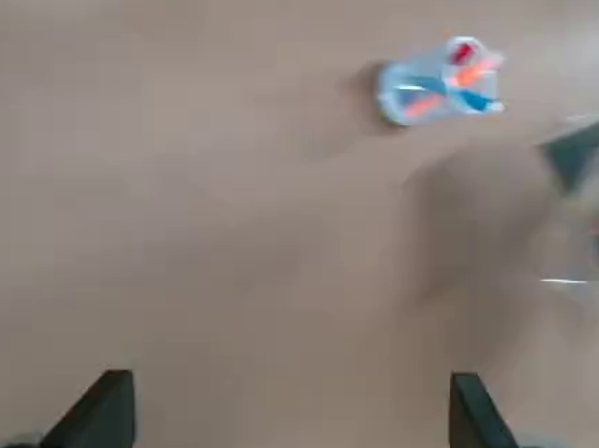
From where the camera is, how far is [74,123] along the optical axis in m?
0.423

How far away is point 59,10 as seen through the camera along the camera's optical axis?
417mm

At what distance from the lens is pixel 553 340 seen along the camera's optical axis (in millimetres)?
895

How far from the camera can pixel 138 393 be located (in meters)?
0.448

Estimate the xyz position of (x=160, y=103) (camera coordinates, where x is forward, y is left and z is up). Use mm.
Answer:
(468, 119, 104)

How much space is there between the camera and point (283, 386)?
0.539m

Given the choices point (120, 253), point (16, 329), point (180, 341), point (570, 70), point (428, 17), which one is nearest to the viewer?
point (16, 329)

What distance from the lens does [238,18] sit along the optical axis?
0.520 meters

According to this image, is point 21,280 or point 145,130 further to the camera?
point 145,130

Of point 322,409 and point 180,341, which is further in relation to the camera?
point 322,409

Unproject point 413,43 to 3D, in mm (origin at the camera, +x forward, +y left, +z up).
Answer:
(689, -148, 235)

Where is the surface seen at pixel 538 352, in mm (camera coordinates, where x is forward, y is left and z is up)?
(863, -387, -209)

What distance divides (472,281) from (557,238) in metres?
0.273

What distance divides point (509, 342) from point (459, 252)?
185 millimetres

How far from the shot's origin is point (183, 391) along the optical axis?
1.551 feet

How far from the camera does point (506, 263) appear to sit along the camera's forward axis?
812 millimetres

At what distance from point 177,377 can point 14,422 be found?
0.408ft

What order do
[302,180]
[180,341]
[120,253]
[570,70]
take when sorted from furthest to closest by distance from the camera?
1. [570,70]
2. [302,180]
3. [180,341]
4. [120,253]

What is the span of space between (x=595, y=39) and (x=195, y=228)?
99.0 centimetres

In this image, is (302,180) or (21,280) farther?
(302,180)

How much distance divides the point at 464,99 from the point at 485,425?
1.758 feet

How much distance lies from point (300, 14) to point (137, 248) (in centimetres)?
30.2

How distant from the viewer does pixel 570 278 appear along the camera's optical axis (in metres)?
0.947
